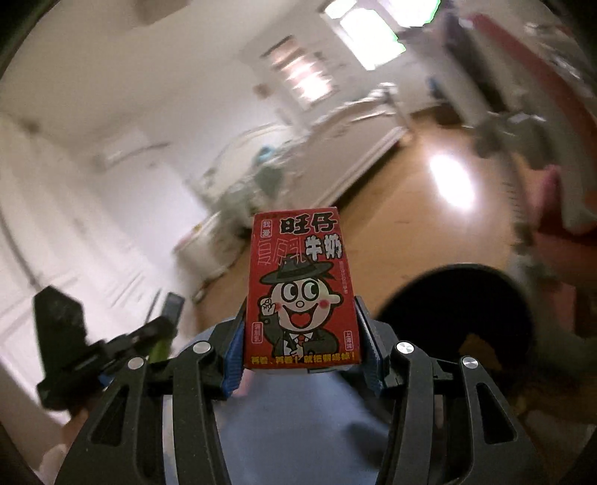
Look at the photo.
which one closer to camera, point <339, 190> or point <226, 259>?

Point <339, 190>

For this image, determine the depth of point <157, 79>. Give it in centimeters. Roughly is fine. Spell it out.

Two hundred seventeen centimetres

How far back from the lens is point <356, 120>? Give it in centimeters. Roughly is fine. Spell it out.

One hundred seventy-nine centimetres

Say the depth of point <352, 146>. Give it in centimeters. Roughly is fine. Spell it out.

One hundred eighty-two centimetres

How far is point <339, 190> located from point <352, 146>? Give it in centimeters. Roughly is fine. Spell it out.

Forty-three centimetres

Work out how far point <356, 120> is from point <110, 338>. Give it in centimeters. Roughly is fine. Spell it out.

Two hundred thirty-four centimetres

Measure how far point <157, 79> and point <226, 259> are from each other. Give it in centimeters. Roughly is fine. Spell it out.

Two hundred eighty-seven centimetres

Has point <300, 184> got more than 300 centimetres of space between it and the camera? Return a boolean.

False

